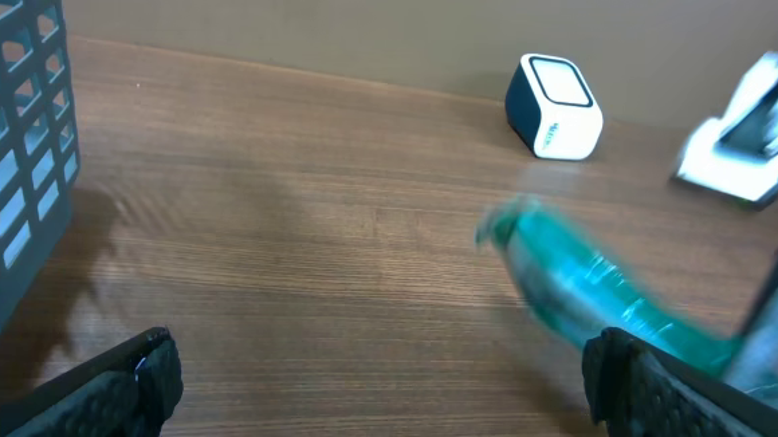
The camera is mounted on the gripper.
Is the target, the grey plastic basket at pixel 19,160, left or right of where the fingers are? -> Left
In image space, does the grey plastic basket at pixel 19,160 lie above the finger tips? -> Yes
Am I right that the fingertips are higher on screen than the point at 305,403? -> Yes
